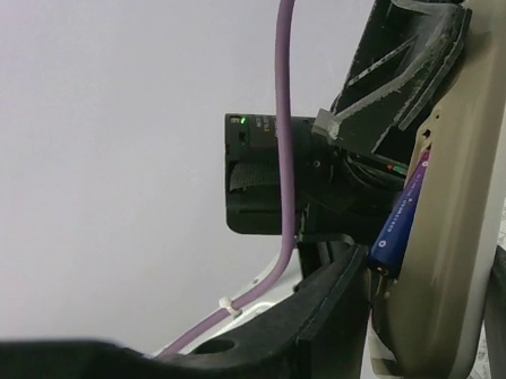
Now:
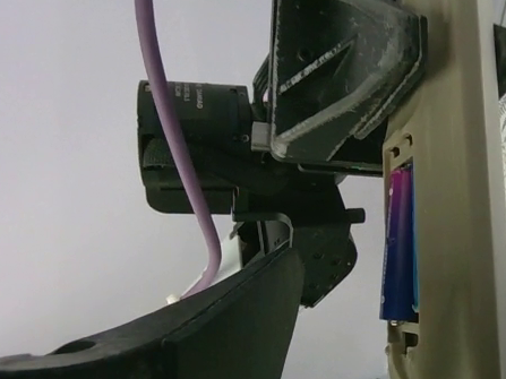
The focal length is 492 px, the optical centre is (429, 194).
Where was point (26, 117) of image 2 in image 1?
[63, 125]
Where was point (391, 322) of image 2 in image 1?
moved
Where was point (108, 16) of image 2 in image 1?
[157, 40]
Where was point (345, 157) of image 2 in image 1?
moved
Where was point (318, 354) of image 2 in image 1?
out of view
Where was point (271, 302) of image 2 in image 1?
on the gripper
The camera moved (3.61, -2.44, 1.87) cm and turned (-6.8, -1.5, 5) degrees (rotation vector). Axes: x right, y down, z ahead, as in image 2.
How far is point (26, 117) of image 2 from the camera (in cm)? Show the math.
Same point in image 1: (63, 125)
Lens distortion: too large to triangulate
Depth ≈ 56.9 cm
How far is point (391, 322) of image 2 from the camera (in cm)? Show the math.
Same point in image 1: it moved, so can't triangulate
Depth ≈ 13.9 cm
